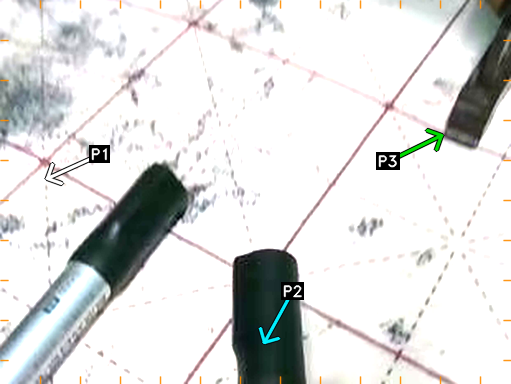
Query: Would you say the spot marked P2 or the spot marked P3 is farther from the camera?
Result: spot marked P3
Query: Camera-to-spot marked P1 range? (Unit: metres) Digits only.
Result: 0.247
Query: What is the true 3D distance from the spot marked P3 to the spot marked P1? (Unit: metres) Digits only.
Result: 0.156
